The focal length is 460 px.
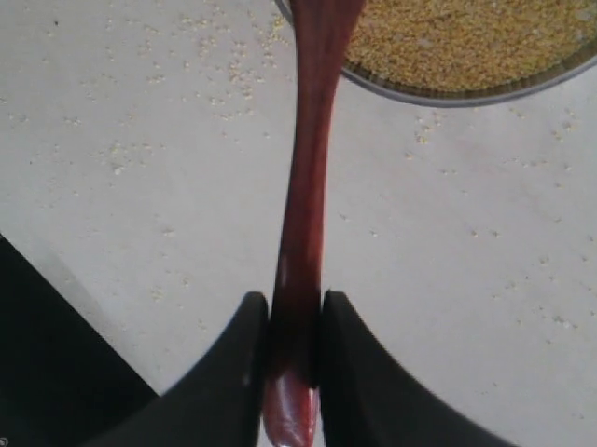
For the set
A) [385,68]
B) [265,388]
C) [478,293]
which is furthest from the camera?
[478,293]

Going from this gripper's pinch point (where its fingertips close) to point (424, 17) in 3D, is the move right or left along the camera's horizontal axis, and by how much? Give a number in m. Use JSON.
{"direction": "right", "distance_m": 0.047}

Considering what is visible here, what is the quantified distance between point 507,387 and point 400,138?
144 millimetres

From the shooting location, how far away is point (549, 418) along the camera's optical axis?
0.243m

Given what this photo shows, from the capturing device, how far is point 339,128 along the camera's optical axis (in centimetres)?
23.0

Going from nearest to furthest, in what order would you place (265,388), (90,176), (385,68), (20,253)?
(265,388) → (385,68) → (90,176) → (20,253)

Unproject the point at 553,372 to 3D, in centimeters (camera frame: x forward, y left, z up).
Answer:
(23.6, -13.1, -8.5)

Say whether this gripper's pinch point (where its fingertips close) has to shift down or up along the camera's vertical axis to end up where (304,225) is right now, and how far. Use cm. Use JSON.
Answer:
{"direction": "up", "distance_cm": 2.7}

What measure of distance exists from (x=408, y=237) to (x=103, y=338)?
0.213 m

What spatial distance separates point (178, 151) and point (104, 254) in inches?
3.49

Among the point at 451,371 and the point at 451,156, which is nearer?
the point at 451,156

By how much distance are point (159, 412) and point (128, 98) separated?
22.2 centimetres

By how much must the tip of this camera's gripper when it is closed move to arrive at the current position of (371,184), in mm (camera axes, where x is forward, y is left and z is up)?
(114, -39, 42)

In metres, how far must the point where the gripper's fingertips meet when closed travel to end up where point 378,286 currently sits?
0.136

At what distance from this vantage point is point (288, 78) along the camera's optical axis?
0.231 meters

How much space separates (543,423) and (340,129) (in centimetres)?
18.8

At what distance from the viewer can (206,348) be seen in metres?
0.290

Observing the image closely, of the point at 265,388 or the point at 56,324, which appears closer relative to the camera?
the point at 265,388

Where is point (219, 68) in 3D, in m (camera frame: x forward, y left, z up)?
(0.239, 0.040, 0.070)

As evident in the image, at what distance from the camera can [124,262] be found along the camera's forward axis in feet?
0.943

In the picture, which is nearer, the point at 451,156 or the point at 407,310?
the point at 451,156

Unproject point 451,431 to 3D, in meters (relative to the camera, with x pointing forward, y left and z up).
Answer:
(0.063, -0.021, -0.031)

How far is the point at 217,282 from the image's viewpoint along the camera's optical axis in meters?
0.274

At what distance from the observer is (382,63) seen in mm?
169

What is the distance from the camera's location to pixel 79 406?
31.9 centimetres

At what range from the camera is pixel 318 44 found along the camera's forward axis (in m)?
0.113

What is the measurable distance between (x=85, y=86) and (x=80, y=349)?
0.574 feet
